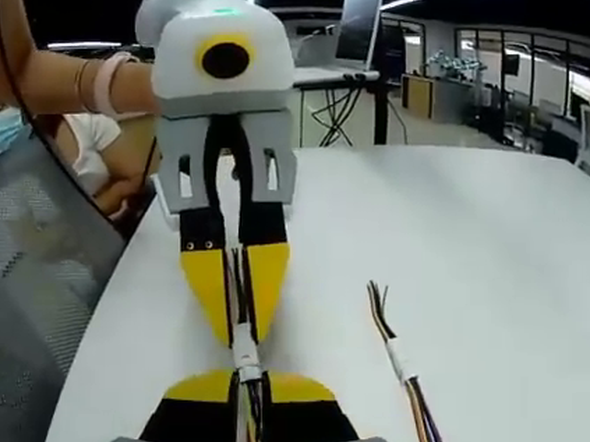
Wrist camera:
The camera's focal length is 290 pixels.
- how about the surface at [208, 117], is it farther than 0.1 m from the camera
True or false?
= True.
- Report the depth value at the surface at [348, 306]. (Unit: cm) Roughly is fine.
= 23
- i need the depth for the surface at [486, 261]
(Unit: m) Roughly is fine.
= 0.27
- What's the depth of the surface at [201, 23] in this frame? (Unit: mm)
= 110
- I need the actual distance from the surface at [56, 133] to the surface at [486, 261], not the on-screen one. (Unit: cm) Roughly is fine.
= 83
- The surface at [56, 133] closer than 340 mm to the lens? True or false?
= False.
